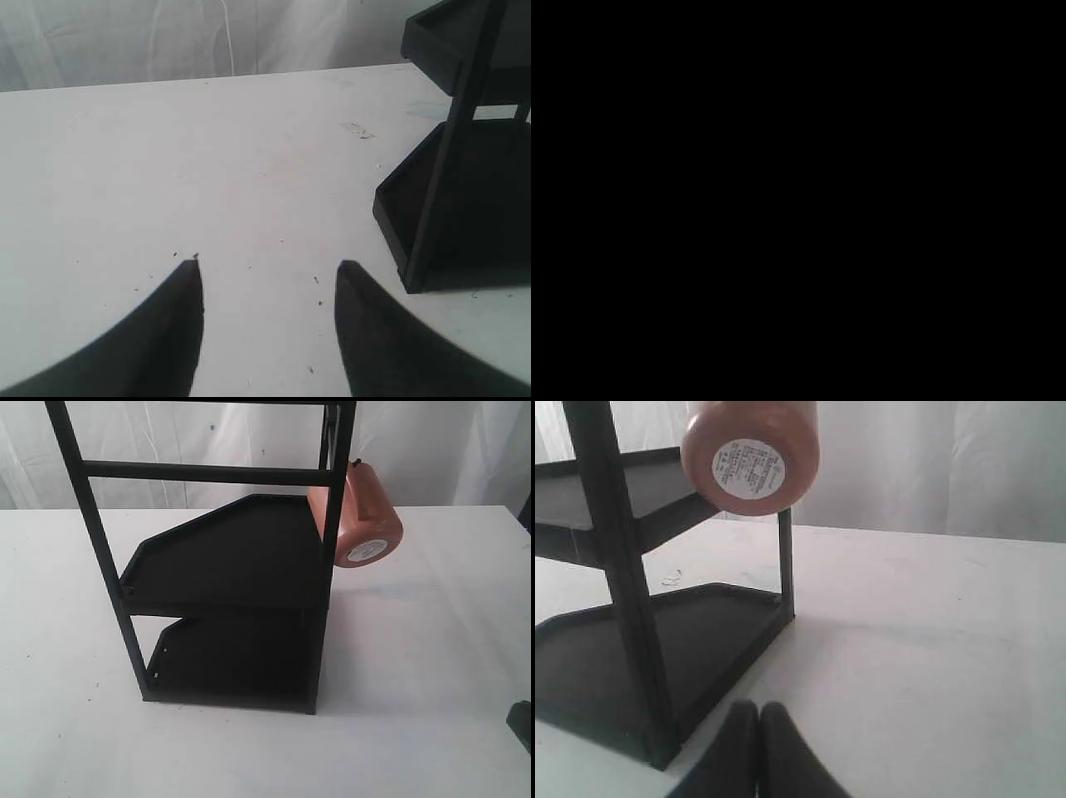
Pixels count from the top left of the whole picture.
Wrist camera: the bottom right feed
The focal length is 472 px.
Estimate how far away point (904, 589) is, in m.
0.57
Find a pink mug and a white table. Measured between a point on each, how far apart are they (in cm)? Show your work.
Pink mug: pixel (750, 455), depth ~ 28.1 cm
White table: pixel (933, 650), depth ~ 45.4 cm
Offset in the image plane ~ 21.6 cm
Depth offset = 45.4 - 28.1 = 17.3 cm
Straight-line distance = sqrt(offset in the image plane**2 + depth offset**2) = sqrt(21.6**2 + 17.3**2) = 27.7 cm
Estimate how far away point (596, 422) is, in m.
0.23
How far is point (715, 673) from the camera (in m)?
0.41
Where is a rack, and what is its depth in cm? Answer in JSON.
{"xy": [614, 593], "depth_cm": 28.0}
